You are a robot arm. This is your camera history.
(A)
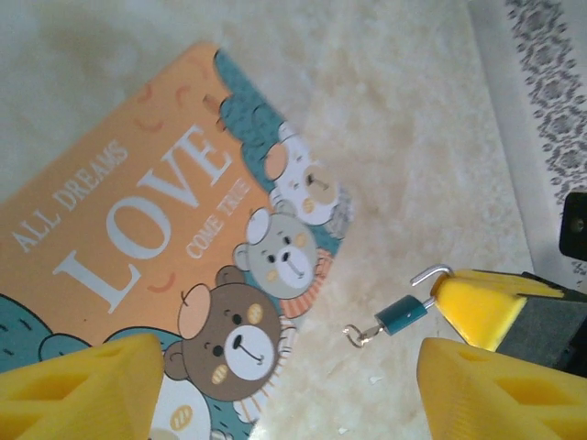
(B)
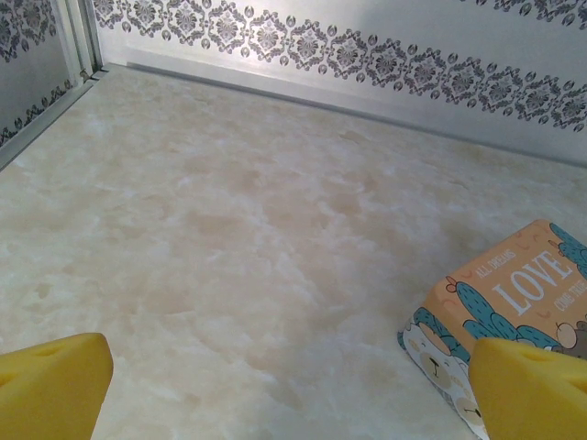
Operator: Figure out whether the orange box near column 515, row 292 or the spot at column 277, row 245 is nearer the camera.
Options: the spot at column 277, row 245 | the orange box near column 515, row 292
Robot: the orange box near column 515, row 292
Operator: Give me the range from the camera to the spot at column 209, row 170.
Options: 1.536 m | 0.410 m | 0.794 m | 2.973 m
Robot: 0.410 m
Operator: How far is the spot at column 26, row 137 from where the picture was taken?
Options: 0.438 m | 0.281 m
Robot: 0.438 m
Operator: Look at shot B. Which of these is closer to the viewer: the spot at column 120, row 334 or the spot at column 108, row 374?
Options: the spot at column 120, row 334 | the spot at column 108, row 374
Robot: the spot at column 108, row 374
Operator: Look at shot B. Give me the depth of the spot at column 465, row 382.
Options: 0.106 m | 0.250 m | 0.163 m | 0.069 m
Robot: 0.250 m
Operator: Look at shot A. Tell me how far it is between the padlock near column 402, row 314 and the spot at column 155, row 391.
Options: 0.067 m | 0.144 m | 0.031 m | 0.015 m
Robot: 0.144 m
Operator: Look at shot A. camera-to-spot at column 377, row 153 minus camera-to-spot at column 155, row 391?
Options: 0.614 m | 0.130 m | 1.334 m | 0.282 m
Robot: 0.282 m
